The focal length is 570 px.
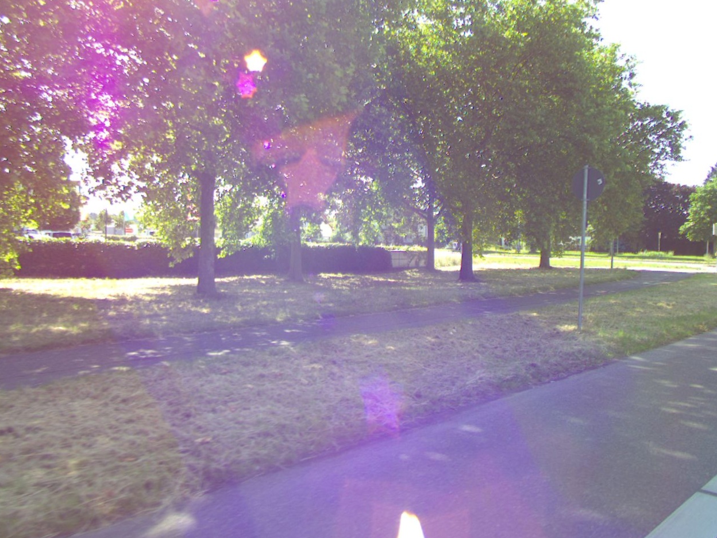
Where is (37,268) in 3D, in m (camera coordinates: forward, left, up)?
(25.41, 15.09, -0.02)

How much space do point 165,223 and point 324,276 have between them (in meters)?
8.78

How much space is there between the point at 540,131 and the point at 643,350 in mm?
13746

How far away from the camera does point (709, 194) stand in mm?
74447

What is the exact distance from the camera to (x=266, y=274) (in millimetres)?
29887

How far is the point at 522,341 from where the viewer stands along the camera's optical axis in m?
9.20

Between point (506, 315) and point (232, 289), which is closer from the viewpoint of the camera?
point (506, 315)

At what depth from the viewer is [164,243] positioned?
24.4 metres

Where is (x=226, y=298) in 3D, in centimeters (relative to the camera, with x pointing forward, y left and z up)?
(1651, 390, -83)

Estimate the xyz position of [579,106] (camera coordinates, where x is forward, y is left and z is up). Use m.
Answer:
(21.18, -7.84, 5.63)

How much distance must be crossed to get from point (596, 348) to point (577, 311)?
484 centimetres

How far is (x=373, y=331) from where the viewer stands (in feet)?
31.8

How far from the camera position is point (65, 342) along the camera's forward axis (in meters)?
8.39

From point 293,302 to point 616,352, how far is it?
8.72 m

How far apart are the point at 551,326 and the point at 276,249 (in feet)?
70.5

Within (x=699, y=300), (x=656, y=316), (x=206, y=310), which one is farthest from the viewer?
(x=699, y=300)

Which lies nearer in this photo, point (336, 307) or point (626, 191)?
point (336, 307)

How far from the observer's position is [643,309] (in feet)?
47.0

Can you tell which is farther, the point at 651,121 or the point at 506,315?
the point at 651,121

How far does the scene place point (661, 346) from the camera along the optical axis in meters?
9.57

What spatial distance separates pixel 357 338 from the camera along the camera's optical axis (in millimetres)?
9224

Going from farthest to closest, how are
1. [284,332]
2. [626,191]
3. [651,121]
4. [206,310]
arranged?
[651,121] > [626,191] > [206,310] > [284,332]

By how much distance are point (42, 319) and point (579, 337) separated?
32.3 feet
